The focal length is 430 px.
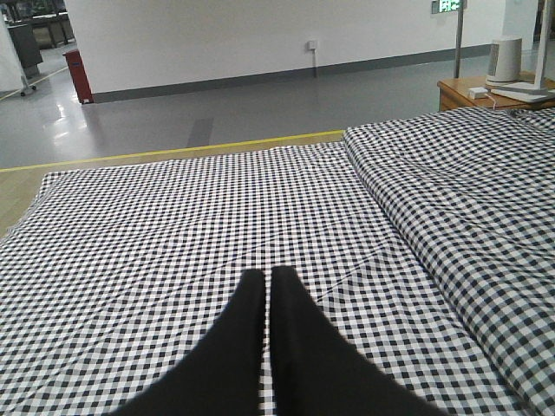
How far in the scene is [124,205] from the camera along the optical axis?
1253 millimetres

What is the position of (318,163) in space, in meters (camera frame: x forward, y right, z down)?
(1.337, 0.159, -0.081)

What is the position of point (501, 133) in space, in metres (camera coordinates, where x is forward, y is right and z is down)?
(1.130, 0.611, -0.145)

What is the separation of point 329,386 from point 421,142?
4.045 ft

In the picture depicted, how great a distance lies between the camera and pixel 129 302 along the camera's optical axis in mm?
849

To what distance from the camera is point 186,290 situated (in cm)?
86.1

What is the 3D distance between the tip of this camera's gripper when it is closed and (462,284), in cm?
65.6

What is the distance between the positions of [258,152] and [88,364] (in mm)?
921

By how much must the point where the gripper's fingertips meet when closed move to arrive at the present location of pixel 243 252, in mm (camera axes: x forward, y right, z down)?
(833, -55, 111)

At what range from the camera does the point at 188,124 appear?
3.76 meters

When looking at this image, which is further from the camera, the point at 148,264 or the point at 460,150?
the point at 460,150

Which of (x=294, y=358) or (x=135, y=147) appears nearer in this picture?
(x=294, y=358)

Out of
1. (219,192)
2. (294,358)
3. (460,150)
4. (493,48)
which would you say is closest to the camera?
(294,358)

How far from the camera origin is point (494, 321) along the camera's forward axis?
60.7 cm

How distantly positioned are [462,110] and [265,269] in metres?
0.88

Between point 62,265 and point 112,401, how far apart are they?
1.504 ft

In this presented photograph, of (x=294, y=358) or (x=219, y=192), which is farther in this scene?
(x=219, y=192)

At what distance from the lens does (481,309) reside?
0.64 m

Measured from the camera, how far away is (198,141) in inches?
130.27

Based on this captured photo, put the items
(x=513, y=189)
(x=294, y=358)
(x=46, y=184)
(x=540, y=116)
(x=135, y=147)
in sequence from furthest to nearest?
(x=135, y=147), (x=46, y=184), (x=540, y=116), (x=513, y=189), (x=294, y=358)

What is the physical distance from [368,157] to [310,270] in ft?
1.51

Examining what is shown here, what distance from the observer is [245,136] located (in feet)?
10.73

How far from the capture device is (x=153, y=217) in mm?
1165

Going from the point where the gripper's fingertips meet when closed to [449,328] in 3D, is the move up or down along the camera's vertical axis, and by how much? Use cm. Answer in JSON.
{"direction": "down", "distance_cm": 18.7}

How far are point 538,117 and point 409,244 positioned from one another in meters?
0.80

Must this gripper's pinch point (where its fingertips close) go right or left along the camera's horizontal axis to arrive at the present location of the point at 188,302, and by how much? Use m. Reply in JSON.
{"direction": "left", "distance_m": 0.153}

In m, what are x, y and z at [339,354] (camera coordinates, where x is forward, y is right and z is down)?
(0.075, 0.013, 0.029)
